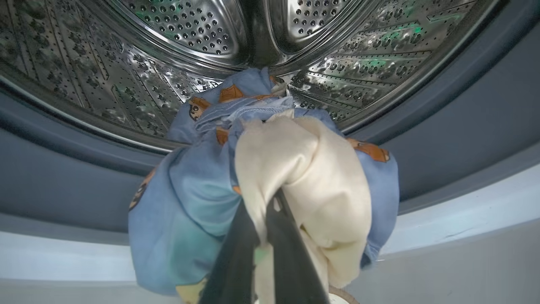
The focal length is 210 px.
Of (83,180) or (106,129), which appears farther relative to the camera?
(106,129)

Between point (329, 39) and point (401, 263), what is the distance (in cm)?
35.2

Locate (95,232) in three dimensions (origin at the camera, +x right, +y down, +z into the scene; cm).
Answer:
(-11.7, 5.6, 13.6)

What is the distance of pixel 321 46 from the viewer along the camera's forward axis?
378 mm

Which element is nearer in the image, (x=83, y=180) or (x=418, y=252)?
(x=83, y=180)

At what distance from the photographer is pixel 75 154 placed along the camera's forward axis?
0.15 m

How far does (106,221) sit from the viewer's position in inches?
5.68

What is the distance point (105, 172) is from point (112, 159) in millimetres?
14

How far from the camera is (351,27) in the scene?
34.2 centimetres

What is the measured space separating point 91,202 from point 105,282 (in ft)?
0.31

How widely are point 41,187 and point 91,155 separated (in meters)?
0.04

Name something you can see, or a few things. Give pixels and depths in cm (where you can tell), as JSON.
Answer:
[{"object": "steel drum", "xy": [189, 25]}, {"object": "grey gasket", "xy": [63, 177], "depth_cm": 13.8}, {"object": "clothes", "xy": [295, 177]}]

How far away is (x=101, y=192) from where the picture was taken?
153 mm

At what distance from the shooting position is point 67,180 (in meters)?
0.14

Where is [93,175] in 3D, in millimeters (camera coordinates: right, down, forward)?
(-136, 20, 156)

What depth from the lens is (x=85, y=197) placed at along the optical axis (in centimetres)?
14.3

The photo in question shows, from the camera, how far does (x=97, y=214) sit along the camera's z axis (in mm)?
143
